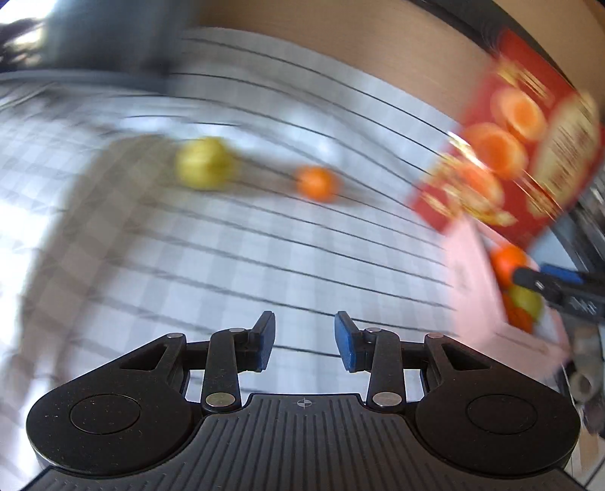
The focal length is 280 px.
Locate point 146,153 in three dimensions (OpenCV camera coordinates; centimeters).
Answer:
(-17.1, -10.6, 26.4)

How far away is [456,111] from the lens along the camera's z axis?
0.37 meters

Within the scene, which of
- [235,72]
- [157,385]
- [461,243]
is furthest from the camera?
[461,243]

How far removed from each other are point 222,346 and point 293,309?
0.15 meters

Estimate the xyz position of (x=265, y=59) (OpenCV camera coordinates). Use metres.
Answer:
(-0.053, -0.270, 0.334)

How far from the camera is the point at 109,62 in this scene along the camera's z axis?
0.675 ft

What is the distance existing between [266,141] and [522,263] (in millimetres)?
389

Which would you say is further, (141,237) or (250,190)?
(250,190)

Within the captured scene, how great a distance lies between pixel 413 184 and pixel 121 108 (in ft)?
1.52

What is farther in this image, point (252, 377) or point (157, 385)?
point (252, 377)

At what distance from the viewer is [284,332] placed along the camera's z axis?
21.2cm

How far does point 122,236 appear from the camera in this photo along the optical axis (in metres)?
0.21

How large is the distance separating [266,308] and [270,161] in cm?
19.6

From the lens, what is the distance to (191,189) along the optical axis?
0.937ft

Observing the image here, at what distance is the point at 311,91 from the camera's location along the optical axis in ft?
1.20

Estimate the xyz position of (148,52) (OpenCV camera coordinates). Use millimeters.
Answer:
(-159, -204, 208)

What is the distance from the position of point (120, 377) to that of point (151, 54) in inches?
11.80

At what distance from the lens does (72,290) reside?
6.22 inches

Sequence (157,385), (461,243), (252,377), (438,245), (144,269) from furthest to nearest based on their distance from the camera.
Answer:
(438,245) → (461,243) → (144,269) → (252,377) → (157,385)

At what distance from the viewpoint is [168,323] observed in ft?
0.60

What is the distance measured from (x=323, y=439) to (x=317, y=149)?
34.7 cm

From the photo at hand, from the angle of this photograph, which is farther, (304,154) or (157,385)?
(304,154)

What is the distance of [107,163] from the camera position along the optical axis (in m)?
0.21
